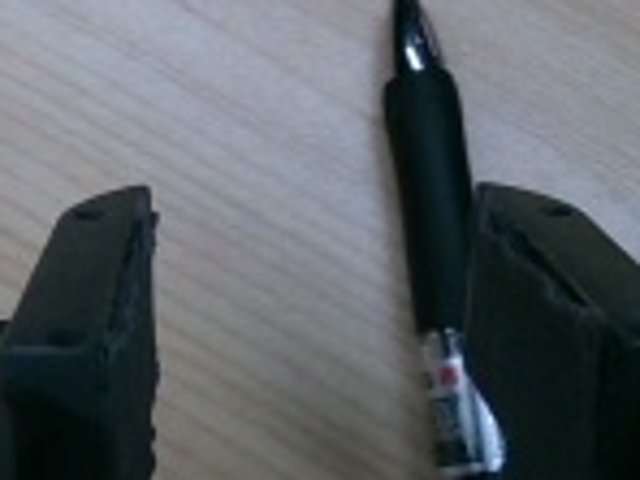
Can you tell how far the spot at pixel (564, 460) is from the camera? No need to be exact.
In this image, the depth of the spot at pixel (564, 460) is roughly 3 in.
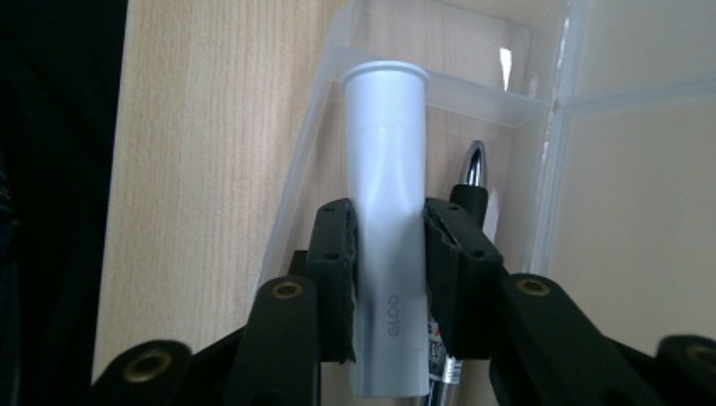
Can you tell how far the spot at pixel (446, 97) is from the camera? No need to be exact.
In this image, the depth of the spot at pixel (446, 97) is roughly 5 in.
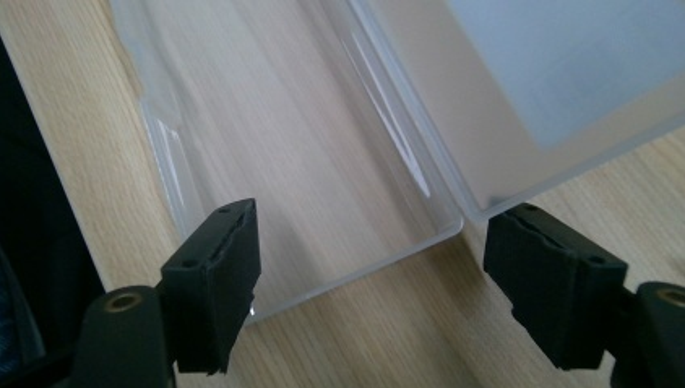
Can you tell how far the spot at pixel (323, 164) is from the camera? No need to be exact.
In this image, the depth of the spot at pixel (323, 164) is roughly 5 in.
